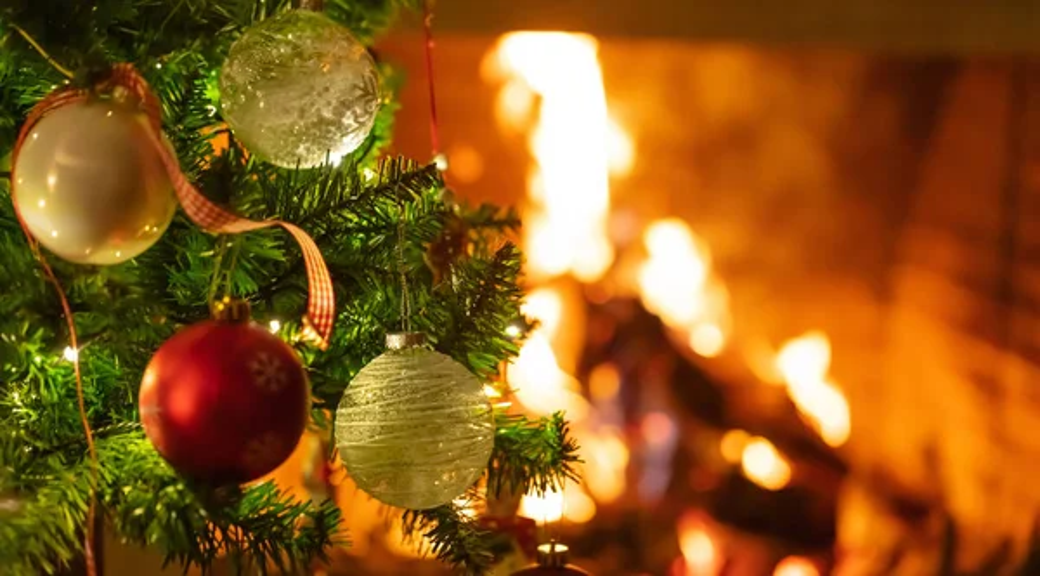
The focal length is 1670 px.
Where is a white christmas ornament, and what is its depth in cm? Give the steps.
Pixel: (415, 427)
Edges: (399, 333), (429, 507)
Size in pixels = sqrt((429 - 399)^2 + (507 - 333)^2) = 177 px
Actual size ≈ 9.1 cm
Depth = focal length * actual size / size in pixels = 1670 * 9.1 / 177 = 85.9 cm
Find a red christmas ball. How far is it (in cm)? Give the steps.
Pixel: (224, 399)
Edges: (201, 479), (247, 307)
Size in pixels = sqrt((247 - 201)^2 + (479 - 307)^2) = 178 px
Actual size ≈ 8.1 cm
Depth = focal length * actual size / size in pixels = 1670 * 8.1 / 178 = 76.0 cm
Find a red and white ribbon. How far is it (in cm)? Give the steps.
Pixel: (201, 203)
Edges: (59, 89), (333, 307)
Size in pixels = sqrt((333 - 59)^2 + (307 - 89)^2) = 350 px
Actual size ≈ 16.6 cm
Depth = focal length * actual size / size in pixels = 1670 * 16.6 / 350 = 79.2 cm
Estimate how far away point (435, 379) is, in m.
0.869
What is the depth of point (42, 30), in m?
0.830
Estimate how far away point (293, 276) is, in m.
0.928
